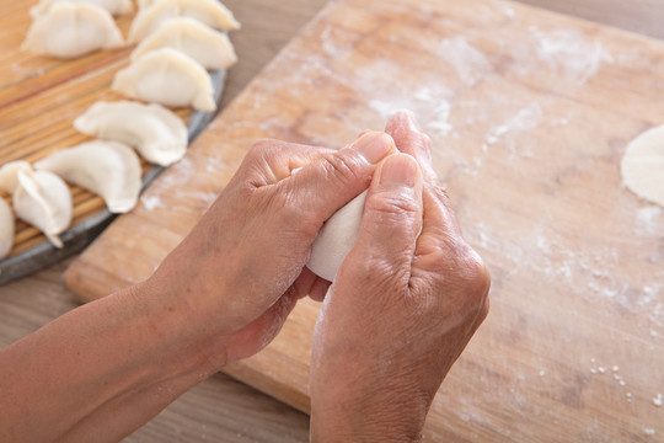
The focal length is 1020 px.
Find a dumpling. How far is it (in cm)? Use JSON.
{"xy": [138, 128], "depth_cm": 71.1}
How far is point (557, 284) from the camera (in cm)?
63.6
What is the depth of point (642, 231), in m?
0.662
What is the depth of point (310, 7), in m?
0.886
